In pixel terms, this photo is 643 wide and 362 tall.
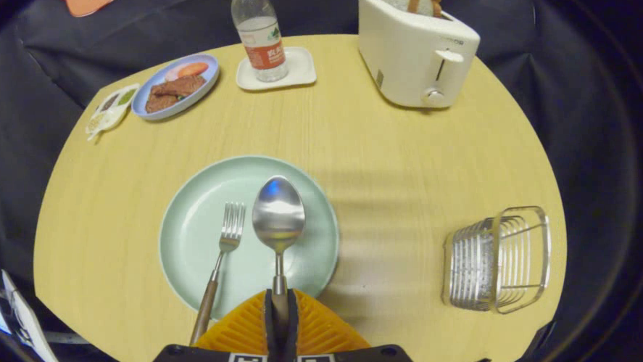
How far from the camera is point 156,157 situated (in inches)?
12.23

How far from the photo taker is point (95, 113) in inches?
14.16

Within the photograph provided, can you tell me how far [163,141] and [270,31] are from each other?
10.72 inches

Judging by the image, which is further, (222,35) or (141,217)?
(222,35)

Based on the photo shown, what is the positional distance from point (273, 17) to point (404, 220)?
1.196 ft

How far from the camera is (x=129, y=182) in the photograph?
0.952 ft

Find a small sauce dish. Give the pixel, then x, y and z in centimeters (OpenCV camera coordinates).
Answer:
(111, 111), at (-48.3, -20.3, 35.6)

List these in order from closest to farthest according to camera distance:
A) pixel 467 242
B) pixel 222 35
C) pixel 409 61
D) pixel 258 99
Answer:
1. pixel 467 242
2. pixel 409 61
3. pixel 258 99
4. pixel 222 35

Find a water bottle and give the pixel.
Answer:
[259, 30]

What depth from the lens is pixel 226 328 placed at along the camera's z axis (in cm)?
8.0

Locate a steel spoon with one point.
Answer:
(278,215)

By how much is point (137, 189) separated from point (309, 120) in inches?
11.75

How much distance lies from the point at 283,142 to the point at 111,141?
0.383m

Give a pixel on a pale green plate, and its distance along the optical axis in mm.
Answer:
(191, 245), 242 mm

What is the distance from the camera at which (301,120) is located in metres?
0.334

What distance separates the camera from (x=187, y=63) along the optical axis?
403 mm

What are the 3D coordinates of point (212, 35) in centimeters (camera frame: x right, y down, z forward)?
(-28.9, -49.1, 49.0)

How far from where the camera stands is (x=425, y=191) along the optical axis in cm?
27.9

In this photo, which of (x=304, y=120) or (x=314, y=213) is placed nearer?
(x=314, y=213)

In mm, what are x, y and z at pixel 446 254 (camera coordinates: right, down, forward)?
(149, 94, 231)

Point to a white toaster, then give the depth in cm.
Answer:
(416, 52), 22.3 cm

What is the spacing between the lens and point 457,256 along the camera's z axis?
0.206m

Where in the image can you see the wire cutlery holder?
(499, 260)
